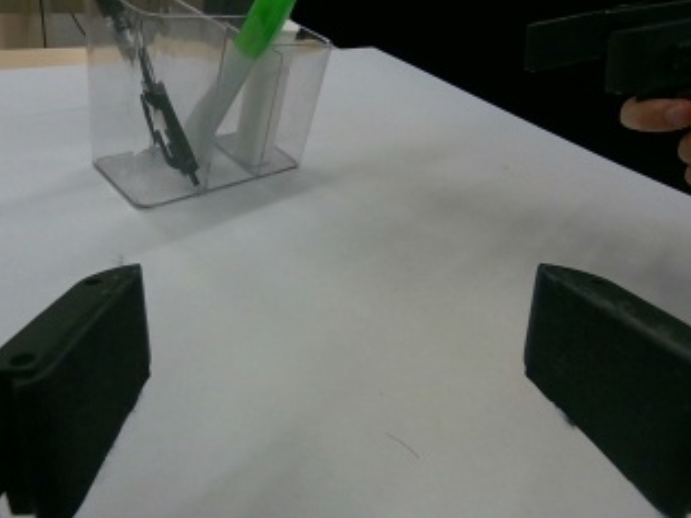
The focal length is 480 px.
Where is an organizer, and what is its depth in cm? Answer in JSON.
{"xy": [159, 44], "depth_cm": 20.6}
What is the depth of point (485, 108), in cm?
54.5
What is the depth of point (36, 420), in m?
0.063
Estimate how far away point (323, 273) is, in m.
0.249
